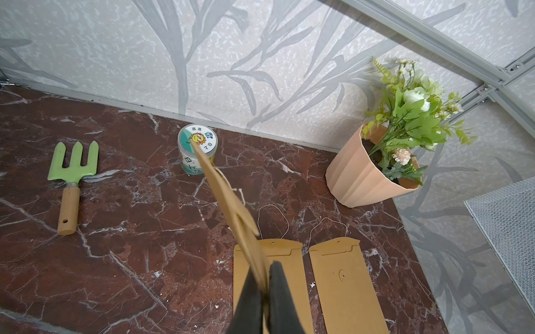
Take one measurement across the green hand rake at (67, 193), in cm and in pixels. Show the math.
Physical size: about 18.7 cm
Edge pixels: (58, 233), (79, 142)
Size in pixels = sqrt((79 - 58)^2 + (233 - 142)^2) = 93 px
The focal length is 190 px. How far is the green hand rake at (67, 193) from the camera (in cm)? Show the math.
Distance from the camera = focal length * physical size / size in pixels = 190 * 18.7 / 93 = 38.2 cm
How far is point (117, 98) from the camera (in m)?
0.504
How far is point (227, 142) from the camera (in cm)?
54.9
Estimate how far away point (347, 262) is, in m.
0.497
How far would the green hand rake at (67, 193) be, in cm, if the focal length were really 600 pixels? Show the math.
Distance from the camera = focal length * physical size / size in pixels = 600 * 18.7 / 93 = 120.6 cm
